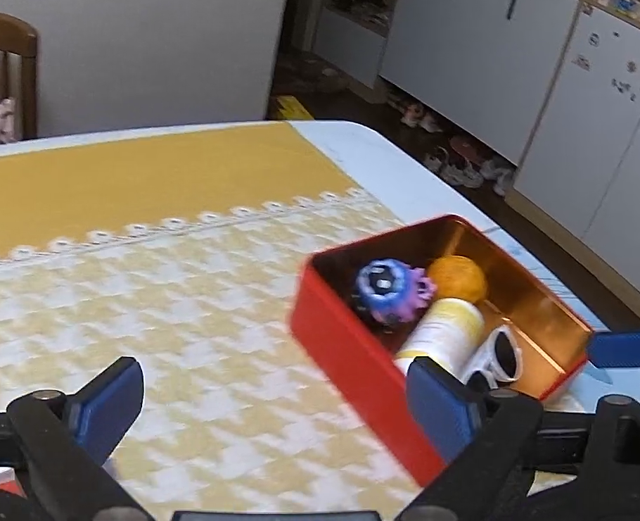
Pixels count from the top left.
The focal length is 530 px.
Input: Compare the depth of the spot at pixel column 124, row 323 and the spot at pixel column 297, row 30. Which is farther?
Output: spot at pixel column 297, row 30
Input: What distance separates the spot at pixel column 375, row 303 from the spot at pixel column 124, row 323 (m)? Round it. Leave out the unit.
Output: 0.19
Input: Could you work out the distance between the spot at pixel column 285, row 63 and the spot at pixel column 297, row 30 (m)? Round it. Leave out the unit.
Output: 0.33
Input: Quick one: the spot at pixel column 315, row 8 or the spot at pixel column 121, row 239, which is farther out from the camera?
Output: spot at pixel column 315, row 8
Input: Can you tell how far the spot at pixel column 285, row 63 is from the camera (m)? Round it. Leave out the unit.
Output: 2.92
